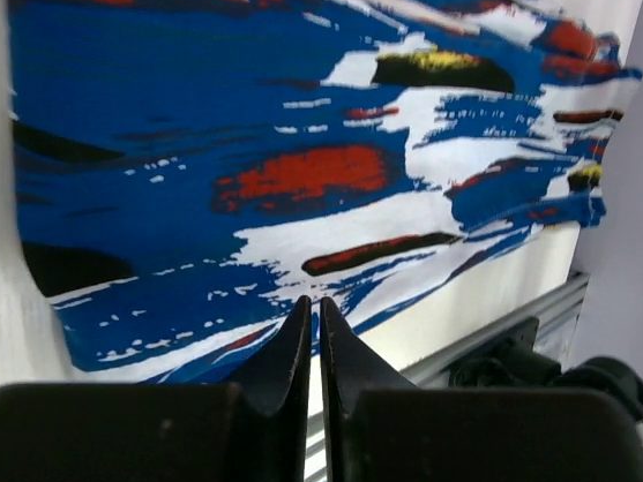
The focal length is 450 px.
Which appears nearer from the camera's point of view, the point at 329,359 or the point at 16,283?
the point at 329,359

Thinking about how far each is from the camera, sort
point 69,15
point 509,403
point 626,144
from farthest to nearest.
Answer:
point 626,144
point 69,15
point 509,403

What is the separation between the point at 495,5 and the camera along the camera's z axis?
0.966 feet

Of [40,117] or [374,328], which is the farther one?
[374,328]

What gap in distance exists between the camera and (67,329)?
0.164 m

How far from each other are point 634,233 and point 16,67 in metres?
0.785

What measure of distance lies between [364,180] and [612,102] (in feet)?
1.019

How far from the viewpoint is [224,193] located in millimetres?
201

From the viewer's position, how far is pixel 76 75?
141 mm

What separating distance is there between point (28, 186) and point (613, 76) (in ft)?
1.518

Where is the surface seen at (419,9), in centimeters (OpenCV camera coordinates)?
(5.1, -12.0, 23.6)

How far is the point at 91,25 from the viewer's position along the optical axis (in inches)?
5.37

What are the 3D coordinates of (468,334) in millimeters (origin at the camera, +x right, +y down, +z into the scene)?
(154, 99, 472)

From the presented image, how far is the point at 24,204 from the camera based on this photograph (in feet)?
0.500

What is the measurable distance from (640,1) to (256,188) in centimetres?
59.6

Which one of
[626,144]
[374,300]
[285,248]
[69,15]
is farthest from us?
[626,144]

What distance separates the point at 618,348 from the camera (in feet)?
2.357

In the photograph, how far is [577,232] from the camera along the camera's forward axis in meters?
0.625

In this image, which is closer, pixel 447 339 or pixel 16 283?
pixel 16 283

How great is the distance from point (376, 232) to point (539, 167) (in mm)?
216

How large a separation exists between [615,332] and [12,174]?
824 mm

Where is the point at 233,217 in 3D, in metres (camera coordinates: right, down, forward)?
(-0.040, -0.011, 0.208)

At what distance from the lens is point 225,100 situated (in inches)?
7.13
